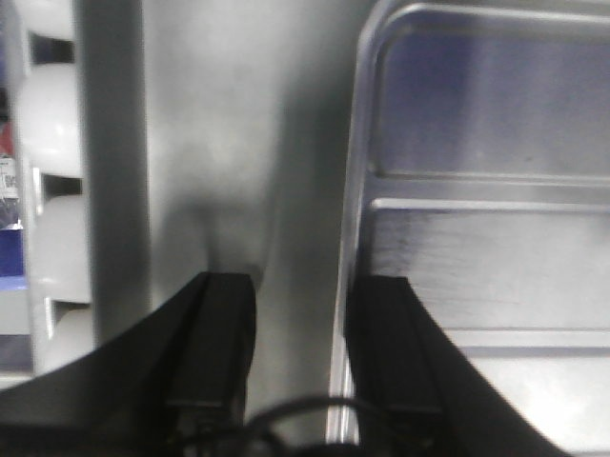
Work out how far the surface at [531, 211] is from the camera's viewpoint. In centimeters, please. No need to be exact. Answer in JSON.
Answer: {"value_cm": 13}
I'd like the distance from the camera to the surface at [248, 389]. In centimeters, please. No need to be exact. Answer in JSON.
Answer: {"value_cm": 14}
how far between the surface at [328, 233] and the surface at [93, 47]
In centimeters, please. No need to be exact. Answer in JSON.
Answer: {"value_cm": 7}
